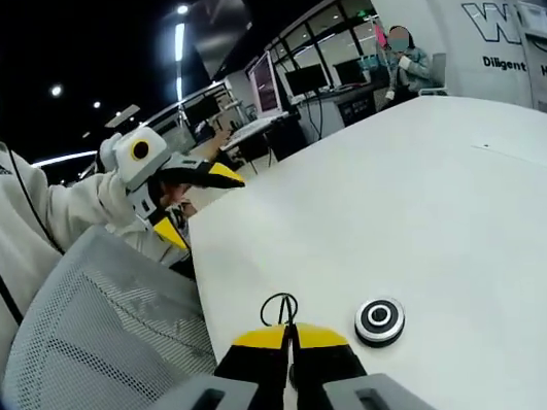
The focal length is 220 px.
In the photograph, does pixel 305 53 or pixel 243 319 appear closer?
pixel 243 319

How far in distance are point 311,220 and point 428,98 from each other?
927 millimetres

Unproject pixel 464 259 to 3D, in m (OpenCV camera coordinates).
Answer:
(0.194, 0.051, 0.154)

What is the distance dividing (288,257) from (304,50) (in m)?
4.723

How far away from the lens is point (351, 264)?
22.5 centimetres

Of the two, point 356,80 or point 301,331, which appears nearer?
point 301,331

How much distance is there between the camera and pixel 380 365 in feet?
0.395

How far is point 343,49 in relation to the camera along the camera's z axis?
9.630 feet

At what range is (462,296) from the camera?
0.416 ft

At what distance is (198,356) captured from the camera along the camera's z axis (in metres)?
0.197

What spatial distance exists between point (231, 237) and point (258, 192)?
0.159m

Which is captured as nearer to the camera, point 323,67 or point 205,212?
point 205,212

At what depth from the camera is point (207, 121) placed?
351.8 cm

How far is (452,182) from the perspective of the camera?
0.249m

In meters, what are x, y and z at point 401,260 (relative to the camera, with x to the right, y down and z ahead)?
(0.135, 0.056, 0.197)

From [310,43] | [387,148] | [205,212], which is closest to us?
[387,148]

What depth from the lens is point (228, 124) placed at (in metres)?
4.210

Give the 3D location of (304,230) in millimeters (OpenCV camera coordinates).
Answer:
(45, 37, 316)

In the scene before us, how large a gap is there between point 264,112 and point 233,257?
2.332 feet

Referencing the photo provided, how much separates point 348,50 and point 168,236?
13.001 ft

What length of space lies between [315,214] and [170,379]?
30.1cm

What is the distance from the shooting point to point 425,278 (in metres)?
0.164

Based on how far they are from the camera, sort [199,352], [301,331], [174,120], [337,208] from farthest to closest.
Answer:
[174,120] > [337,208] > [199,352] > [301,331]
